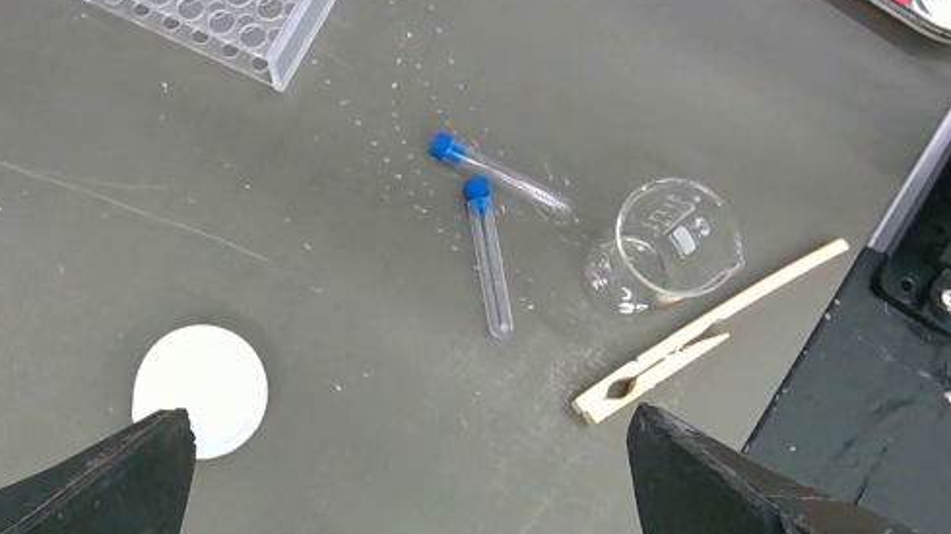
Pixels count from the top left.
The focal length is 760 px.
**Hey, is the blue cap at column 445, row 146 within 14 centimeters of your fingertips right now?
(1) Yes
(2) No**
2

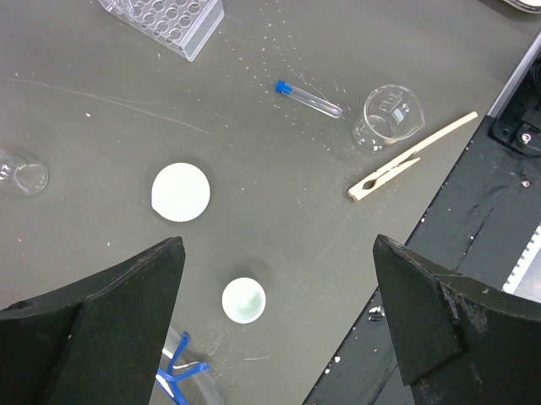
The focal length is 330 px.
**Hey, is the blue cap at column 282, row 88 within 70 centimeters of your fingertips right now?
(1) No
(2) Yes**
2

